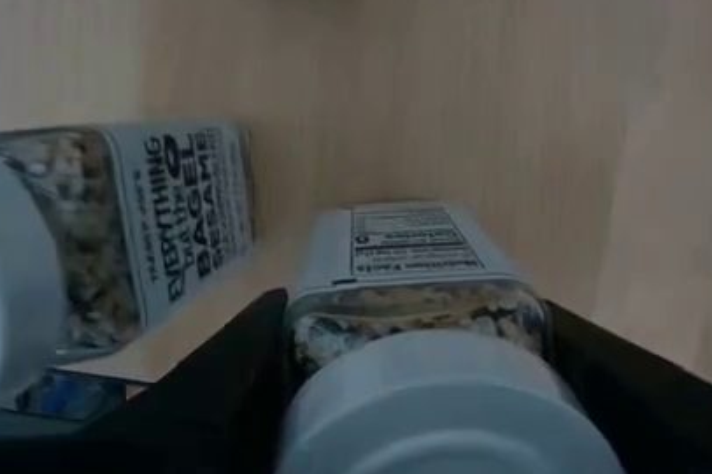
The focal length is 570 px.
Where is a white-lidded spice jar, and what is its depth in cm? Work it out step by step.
Location: (405, 272)
Endpoints: (293, 293), (518, 275)
Size in pixels = sqrt((518 - 293)**2 + (293 - 275)**2) = 226 px
Actual size ~ 3.8 cm
Distance from the camera = focal length * actual size / size in pixels = 570 * 3.8 / 226 = 9.6 cm
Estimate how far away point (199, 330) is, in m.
0.191
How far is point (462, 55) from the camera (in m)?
0.163
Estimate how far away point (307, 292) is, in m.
0.092
